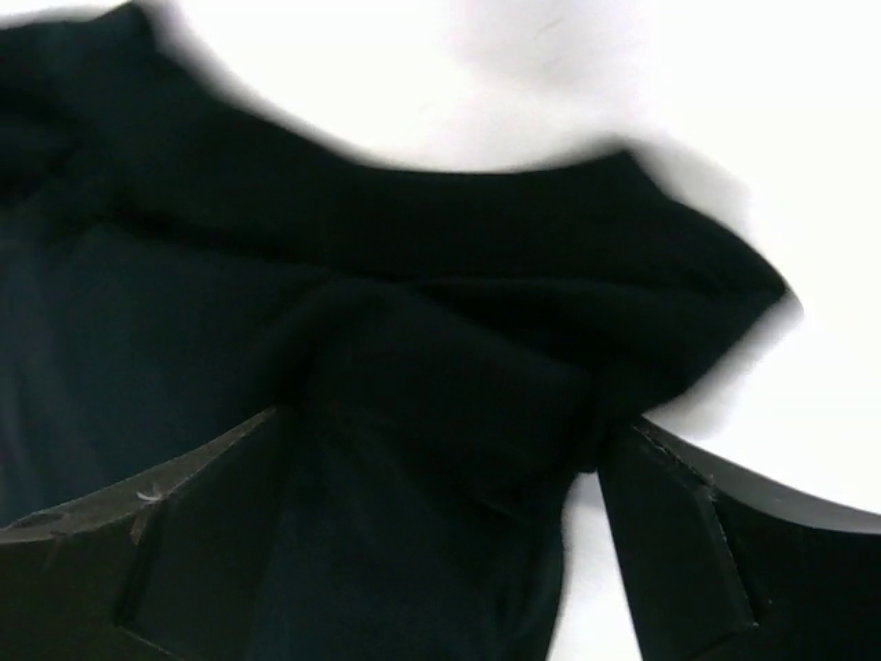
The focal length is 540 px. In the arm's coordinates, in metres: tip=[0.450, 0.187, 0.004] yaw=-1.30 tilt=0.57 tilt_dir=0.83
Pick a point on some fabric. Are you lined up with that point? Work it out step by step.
Fabric: at (457, 329)
Where the gripper would land: (445, 402)
Error right in the image ≈ 0.001 m
Error up in the image ≈ 0.019 m
Image right, in the arm's axes = (cos(yaw), sin(yaw)) = (cos(-1.30), sin(-1.30)) = (0.267, -0.964)
Image up, in the arm's axes = (-sin(yaw), cos(yaw)) = (0.964, 0.267)
Move = error right × image right + error up × image up = 0.001 × (0.267, -0.964) + 0.019 × (0.964, 0.267) = (0.019, 0.004) m
New position = tip + move = (0.450, 0.187) + (0.019, 0.004) = (0.469, 0.191) m
Length of the move = √(0.019² + 0.004²) = 0.019 m
Lined up (within 0.02 m)? 0.019 < 0.02, so yes
